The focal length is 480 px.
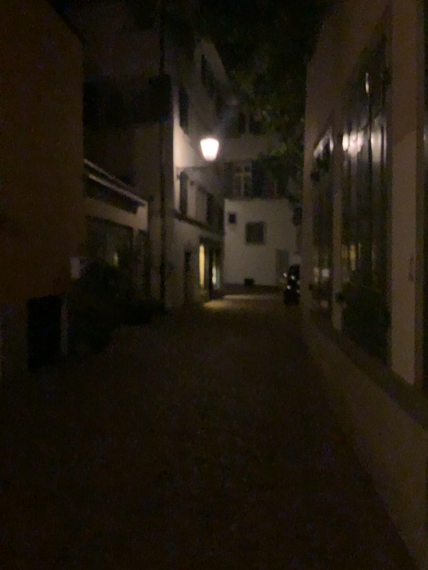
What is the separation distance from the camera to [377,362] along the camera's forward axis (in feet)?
10.4

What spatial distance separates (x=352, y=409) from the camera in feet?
13.2

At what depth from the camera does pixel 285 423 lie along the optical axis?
177 inches

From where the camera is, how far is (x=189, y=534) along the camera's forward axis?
8.89 feet

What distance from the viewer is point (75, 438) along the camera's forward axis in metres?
4.10

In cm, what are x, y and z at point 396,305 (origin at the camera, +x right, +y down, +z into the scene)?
(108, 15, 283)

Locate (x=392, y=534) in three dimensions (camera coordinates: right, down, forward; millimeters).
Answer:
(983, 1404, 2648)

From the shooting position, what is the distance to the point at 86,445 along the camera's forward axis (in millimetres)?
3969

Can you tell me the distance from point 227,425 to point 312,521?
67.4 inches

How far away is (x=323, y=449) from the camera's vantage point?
12.6ft

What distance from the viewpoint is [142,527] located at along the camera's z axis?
110 inches

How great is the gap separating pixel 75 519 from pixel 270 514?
45.8 inches

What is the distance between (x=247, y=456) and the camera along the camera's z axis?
3766mm

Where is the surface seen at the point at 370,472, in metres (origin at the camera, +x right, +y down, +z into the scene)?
(1.07, 1.32, 3.31)

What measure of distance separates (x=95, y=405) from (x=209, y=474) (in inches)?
75.7
